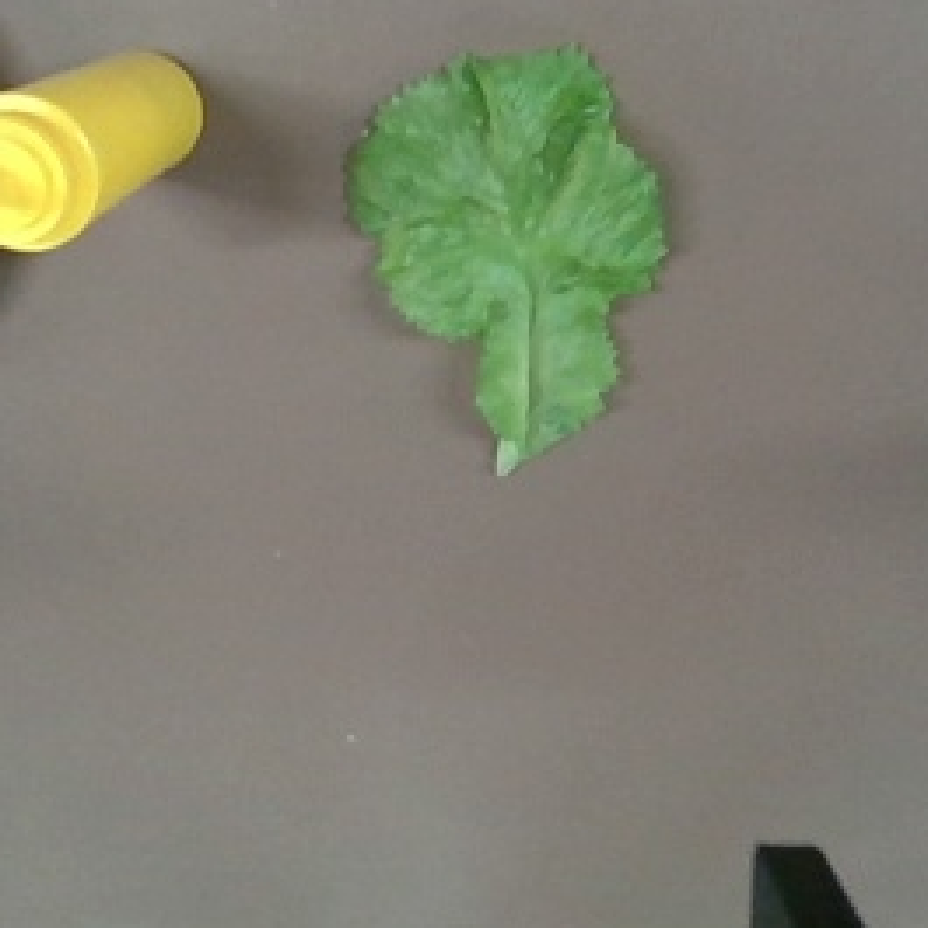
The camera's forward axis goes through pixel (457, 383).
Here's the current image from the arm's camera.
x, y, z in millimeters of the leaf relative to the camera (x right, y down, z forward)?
16, -76, 522
